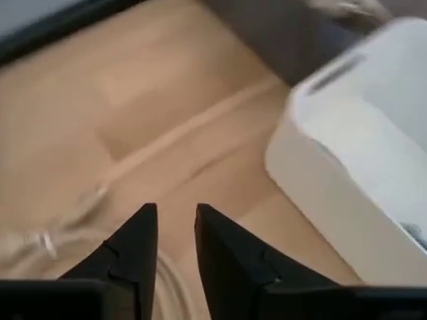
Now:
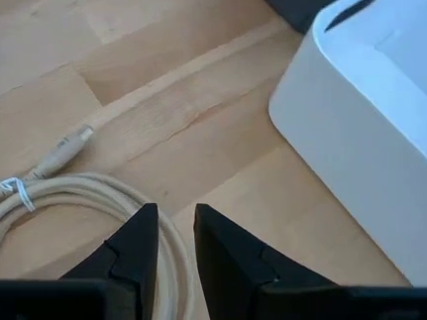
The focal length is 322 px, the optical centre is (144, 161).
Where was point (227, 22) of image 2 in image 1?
[226, 79]
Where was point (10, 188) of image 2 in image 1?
[38, 239]
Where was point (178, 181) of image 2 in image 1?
[184, 229]
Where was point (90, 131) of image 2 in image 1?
[105, 186]
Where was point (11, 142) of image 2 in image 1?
[38, 196]
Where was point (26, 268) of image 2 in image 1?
hidden
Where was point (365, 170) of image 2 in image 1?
[349, 221]
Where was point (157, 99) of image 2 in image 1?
[164, 153]
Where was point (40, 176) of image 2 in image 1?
[63, 228]
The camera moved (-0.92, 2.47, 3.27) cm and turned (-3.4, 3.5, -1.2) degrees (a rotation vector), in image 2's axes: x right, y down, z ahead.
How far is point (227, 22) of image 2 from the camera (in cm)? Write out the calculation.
In image 1: (226, 79)
Lens distortion: small
With the camera's turn undone = (226, 79) rotated by (3.4, -3.5, 1.2) degrees = (208, 61)
Parallax in y = 61 − 22 = 39 px
Pixels from centre = 61 − 161 = -100 px
Depth = (focal length × move down − pixels from centre × move ahead) ÷ parallax = (322 × 2.47 − (-100) × 3.27) ÷ 39 = (795.34 − (-327)) ÷ 39 = 1122.34 ÷ 39 = 28.8 cm
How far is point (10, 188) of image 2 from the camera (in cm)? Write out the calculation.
In image 1: (38, 239)
Lens distortion: small
With the camera's turn undone = (38, 239) rotated by (3.4, -3.5, 1.2) degrees = (16, 218)
Parallax in y = 218 − 188 = 30 px
Pixels from centre = 218 − 161 = 57 px
Depth = (focal length × move down − pixels from centre × move ahead) ÷ parallax = (322 × 2.47 − 57 × 3.27) ÷ 30 = (795.34 − 186.39) ÷ 30 = 608.95 ÷ 30 = 20.3 cm
